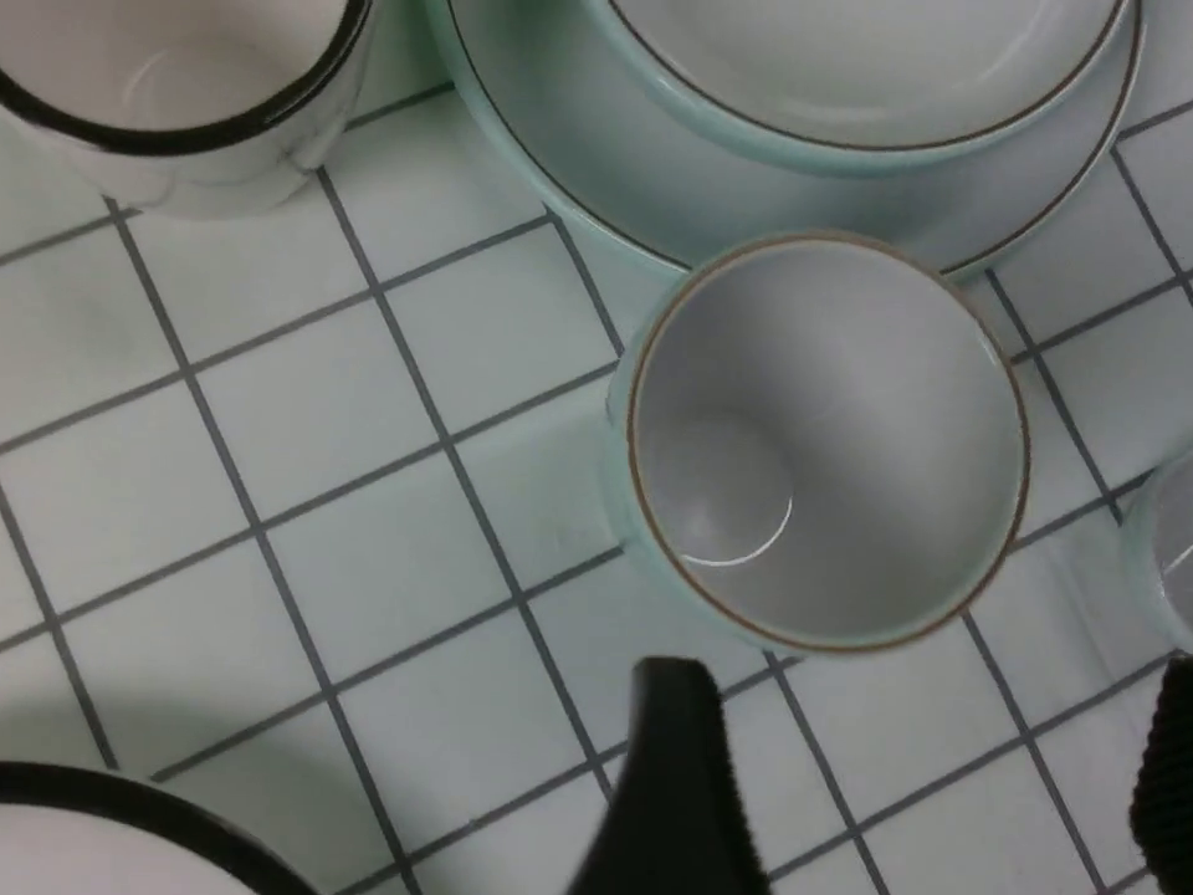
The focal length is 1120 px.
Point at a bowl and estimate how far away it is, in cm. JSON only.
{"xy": [814, 470], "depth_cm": 26.0}
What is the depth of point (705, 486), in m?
0.27
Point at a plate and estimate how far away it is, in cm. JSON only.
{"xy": [643, 182], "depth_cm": 26.5}
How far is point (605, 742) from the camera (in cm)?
25.6
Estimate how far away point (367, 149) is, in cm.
26.9
